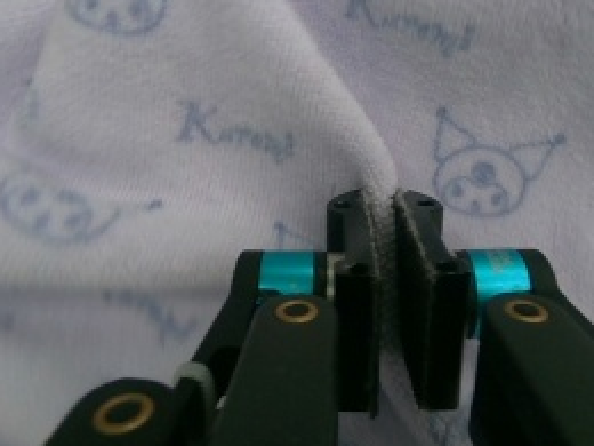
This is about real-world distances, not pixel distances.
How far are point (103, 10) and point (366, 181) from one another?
0.08m

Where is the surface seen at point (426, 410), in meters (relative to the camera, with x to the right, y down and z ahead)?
(0.024, 0.034, 0.090)

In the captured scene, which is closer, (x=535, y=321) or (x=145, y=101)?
(x=535, y=321)

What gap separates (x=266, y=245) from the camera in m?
0.11

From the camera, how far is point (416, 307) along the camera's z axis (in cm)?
8.4

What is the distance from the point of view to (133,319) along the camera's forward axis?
10.0 cm

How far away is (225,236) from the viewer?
109mm

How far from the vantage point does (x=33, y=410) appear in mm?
95

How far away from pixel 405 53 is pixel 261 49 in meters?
0.04

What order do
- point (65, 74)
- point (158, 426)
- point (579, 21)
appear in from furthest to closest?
point (65, 74), point (579, 21), point (158, 426)

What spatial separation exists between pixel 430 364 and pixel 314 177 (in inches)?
1.97

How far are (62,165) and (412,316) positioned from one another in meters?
0.09

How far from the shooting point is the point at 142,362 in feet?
0.32

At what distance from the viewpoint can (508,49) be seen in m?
0.11

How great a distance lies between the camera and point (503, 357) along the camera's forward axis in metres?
0.06

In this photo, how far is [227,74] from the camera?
0.12 meters

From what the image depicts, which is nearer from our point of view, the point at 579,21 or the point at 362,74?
the point at 579,21

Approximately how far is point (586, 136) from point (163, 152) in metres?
0.09

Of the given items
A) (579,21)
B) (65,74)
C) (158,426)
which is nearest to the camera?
(158,426)

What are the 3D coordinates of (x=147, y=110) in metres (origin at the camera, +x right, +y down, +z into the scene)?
(-0.036, -0.027, 0.121)

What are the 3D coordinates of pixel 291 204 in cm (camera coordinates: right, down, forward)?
(-0.1, -0.4, 11.3)

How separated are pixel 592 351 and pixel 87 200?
101 mm
